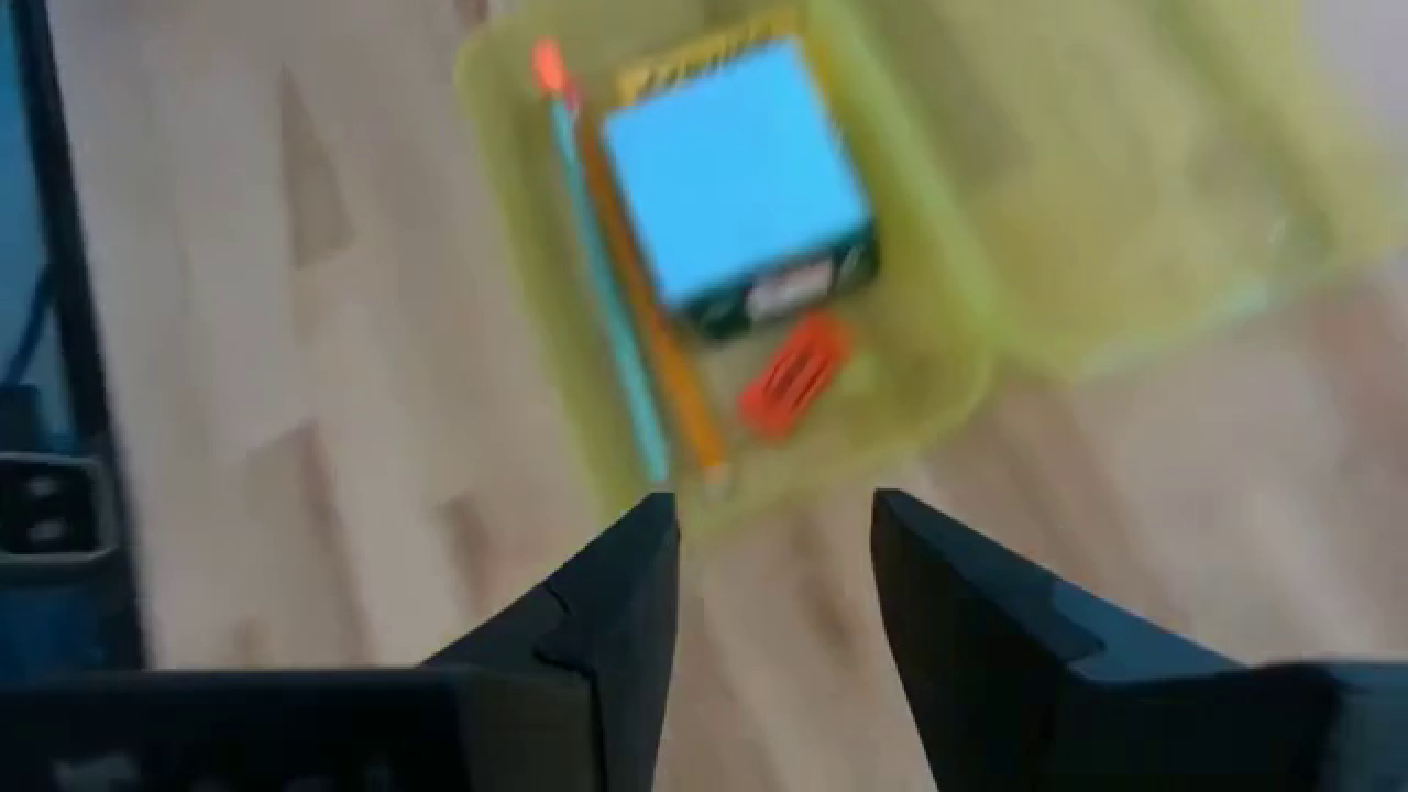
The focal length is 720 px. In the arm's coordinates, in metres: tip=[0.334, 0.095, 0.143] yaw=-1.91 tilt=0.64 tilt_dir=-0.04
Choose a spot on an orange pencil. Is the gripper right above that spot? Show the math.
Orange pencil: at (676, 377)
Where the gripper would land: (836, 555)
Gap right in the image ≈ -0.057 m
Gap up in the image ≈ 0.067 m
Image right, in the arm's axes = (cos(yaw), sin(yaw)) = (cos(-1.91), sin(-1.91)) = (-0.333, -0.943)
Image up, in the arm's axes = (-sin(yaw), cos(yaw)) = (0.943, -0.333)
Move = gap right · image right + gap up · image up = -0.057 · (-0.333, -0.943) + 0.067 · (0.943, -0.333) = (0.082, 0.031) m
Target = tip + move = (0.334, 0.095) + (0.082, 0.031) = (0.416, 0.126) m
Distance to move = √(0.082² + 0.031²) = 0.088 m
Lined up (within 0.02 m)? 0.088 ≥ 0.02, so no
